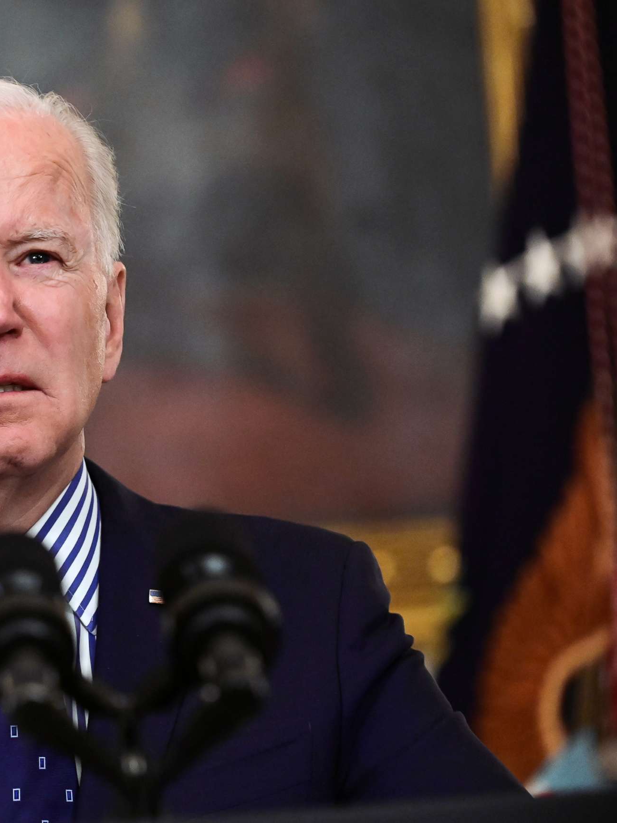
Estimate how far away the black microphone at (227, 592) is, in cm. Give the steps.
Edge pixels: (201, 511), (227, 693)
Actual size parallel to the image plane: about 10.0 cm
Size in the image = sqrt((227 - 201)^2 + (693 - 511)^2) = 184 px
Focal length: about 9560 px
Distance = focal length * actual size / size in the image = 9560 * 10.0 / 184 = 519.6 cm
